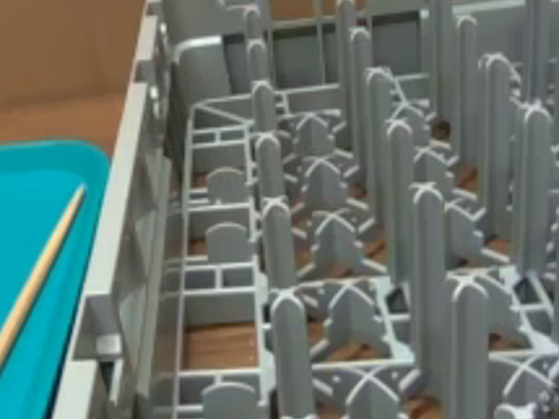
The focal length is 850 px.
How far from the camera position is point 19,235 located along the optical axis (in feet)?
1.527

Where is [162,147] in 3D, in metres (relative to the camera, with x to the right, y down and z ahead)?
(-0.054, -0.029, 0.386)

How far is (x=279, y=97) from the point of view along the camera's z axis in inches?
21.17

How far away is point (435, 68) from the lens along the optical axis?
20.48 inches

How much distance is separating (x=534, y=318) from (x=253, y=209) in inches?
5.68

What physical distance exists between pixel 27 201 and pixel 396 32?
0.816ft

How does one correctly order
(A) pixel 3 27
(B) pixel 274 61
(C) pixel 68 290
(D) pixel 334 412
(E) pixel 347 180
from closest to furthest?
(D) pixel 334 412
(C) pixel 68 290
(E) pixel 347 180
(B) pixel 274 61
(A) pixel 3 27

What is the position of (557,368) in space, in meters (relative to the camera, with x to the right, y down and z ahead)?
(0.097, 0.056, 0.334)

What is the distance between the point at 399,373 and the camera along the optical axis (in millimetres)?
337

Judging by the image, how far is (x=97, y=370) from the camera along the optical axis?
22.5cm

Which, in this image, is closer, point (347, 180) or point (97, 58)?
point (347, 180)

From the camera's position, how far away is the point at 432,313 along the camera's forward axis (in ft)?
1.075

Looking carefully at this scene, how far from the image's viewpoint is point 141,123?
349 mm

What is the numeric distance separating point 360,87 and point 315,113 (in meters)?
0.031

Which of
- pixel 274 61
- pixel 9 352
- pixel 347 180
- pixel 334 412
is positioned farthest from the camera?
pixel 274 61

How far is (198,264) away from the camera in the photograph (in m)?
0.417

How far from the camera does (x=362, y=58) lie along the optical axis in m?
0.488

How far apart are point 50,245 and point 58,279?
2.7 centimetres

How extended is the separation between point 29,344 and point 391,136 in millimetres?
187

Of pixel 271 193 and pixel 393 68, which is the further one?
pixel 393 68

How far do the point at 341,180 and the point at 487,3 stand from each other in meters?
0.165

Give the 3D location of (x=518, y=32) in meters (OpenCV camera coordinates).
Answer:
(0.141, -0.108, 0.536)
